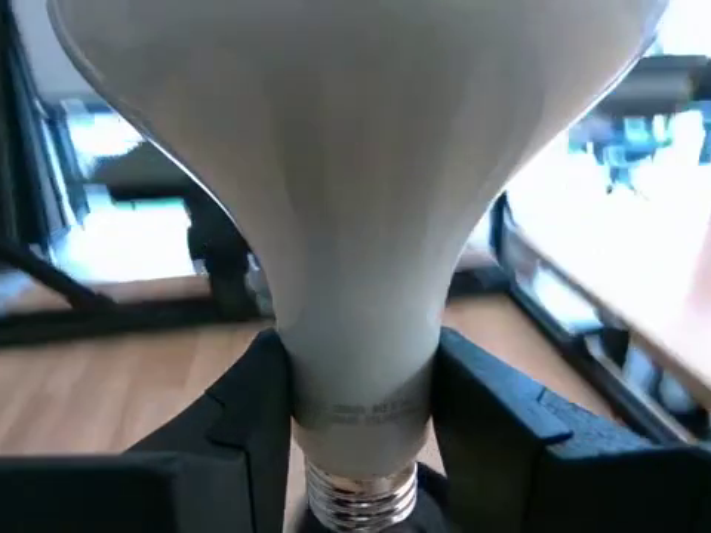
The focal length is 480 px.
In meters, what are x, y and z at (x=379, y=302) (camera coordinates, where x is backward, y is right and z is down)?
(-0.080, 0.004, 0.006)

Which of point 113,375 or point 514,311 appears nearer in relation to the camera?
point 113,375

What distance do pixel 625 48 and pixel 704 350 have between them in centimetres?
64.9

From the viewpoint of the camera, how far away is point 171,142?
0.07 metres

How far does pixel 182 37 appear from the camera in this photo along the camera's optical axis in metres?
0.06

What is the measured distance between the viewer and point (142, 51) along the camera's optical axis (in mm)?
58

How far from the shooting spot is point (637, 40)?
6.4cm

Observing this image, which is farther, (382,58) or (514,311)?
(514,311)

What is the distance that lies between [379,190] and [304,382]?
4.2 centimetres

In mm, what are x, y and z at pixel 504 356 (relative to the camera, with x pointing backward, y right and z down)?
(-547, 163, 99)

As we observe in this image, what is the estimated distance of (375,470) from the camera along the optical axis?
0.322 ft

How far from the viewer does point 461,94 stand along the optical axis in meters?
0.06

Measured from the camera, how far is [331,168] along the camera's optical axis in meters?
0.07

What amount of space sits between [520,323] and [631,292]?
8.72 inches

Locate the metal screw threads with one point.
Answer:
(356, 496)

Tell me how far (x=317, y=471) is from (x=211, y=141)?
0.239ft

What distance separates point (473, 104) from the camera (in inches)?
2.50

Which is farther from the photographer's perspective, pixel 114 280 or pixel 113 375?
pixel 114 280
